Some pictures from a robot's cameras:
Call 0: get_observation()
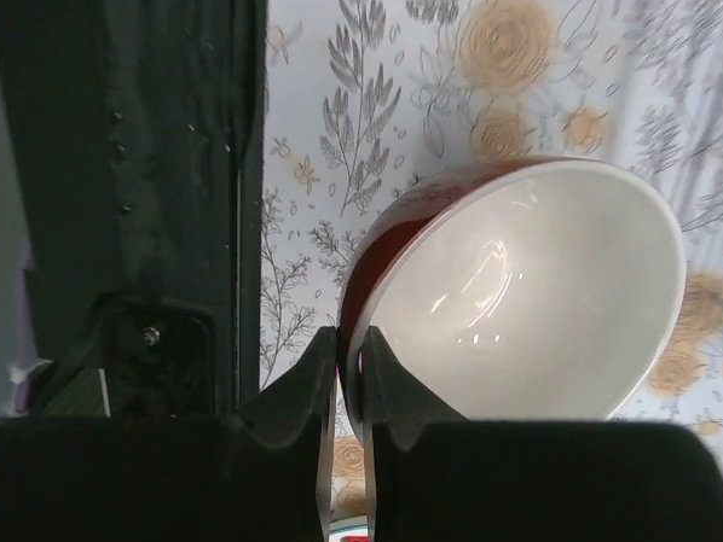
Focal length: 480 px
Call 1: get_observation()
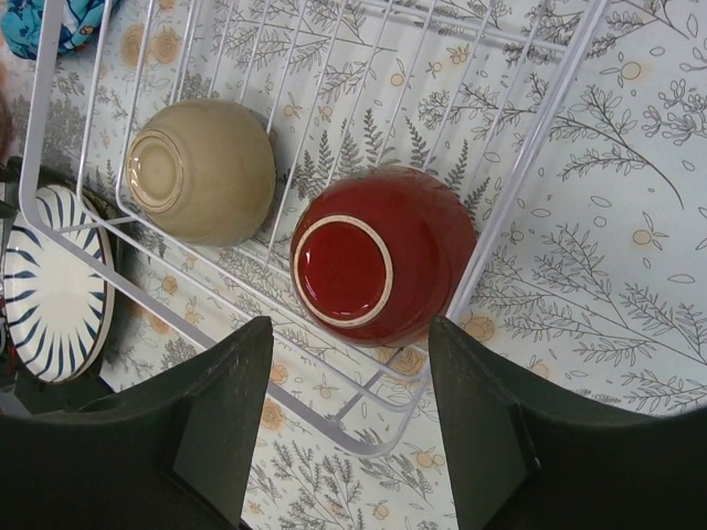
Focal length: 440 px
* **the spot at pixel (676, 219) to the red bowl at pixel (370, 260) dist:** 17cm.
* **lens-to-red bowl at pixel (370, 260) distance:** 22cm.
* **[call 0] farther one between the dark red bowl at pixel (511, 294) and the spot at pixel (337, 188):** The spot at pixel (337, 188).
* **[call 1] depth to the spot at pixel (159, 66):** 38cm.
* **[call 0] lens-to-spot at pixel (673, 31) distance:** 21cm.
